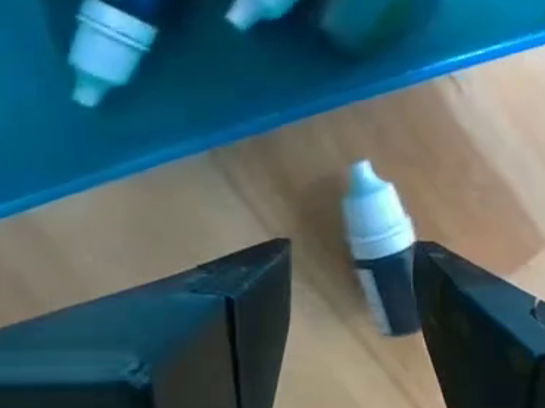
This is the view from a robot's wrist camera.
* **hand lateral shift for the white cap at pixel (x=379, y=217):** Right: 0.7 cm.
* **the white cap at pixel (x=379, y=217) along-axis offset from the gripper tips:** 2.4 cm.
